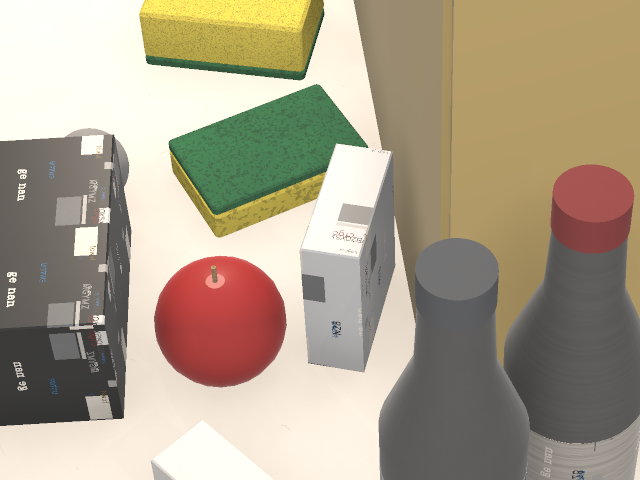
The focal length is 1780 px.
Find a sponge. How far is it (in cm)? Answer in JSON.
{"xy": [261, 159], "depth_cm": 97.4}
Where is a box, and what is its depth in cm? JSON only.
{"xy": [348, 257], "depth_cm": 84.0}
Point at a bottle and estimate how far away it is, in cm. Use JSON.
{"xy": [581, 337], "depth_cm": 69.4}
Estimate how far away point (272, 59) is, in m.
1.044
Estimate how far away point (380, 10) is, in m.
0.924
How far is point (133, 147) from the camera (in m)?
1.021
